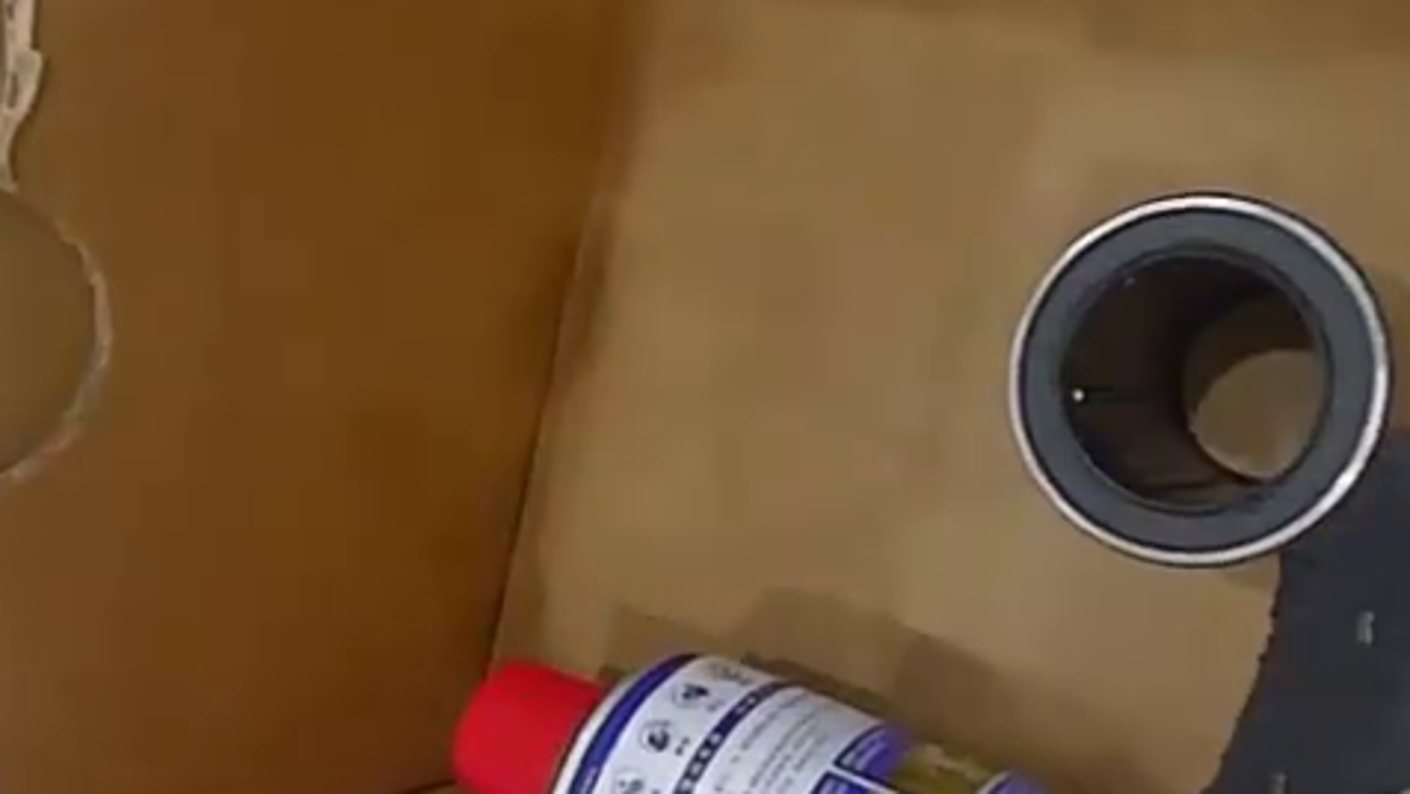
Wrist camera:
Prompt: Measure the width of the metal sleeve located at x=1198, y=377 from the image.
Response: My estimate is 5.1 centimeters.

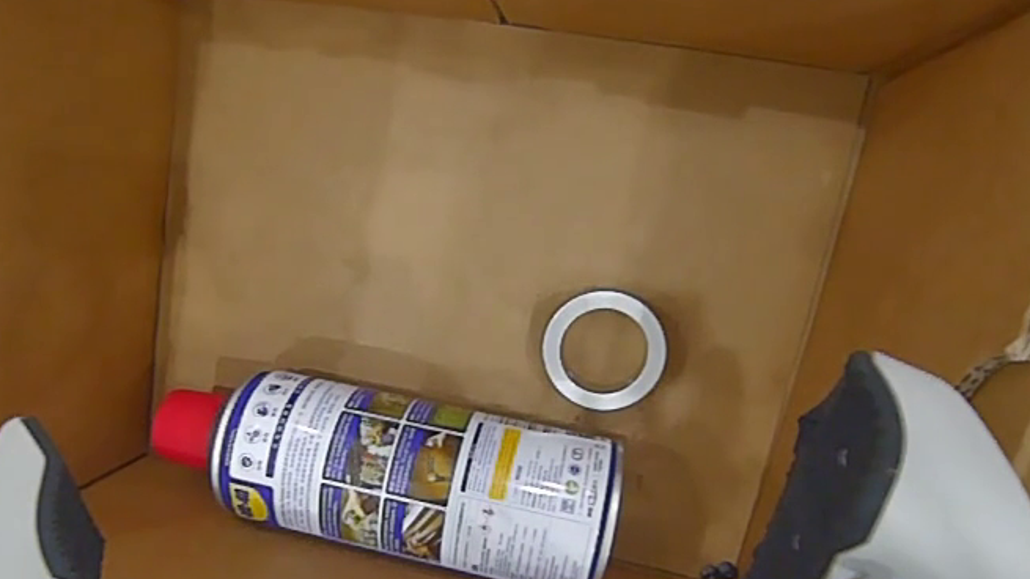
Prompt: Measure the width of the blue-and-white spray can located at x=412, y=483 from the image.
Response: My estimate is 6.2 centimeters.

